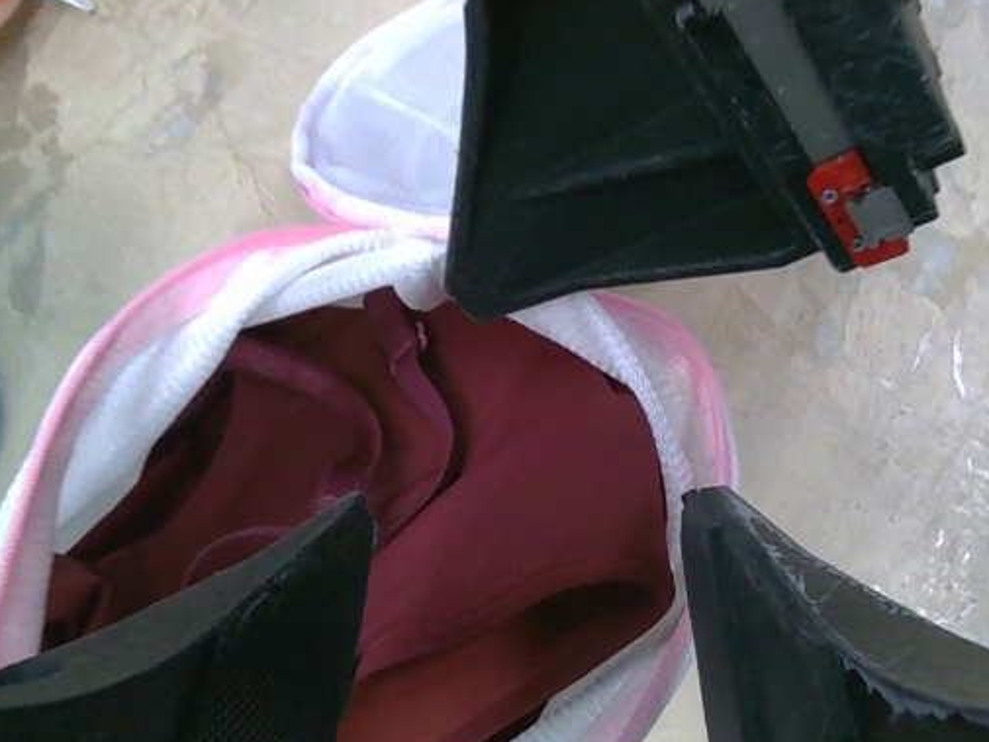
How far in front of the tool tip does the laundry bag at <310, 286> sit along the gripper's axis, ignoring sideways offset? 0.062 m
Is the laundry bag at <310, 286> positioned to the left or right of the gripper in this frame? Left
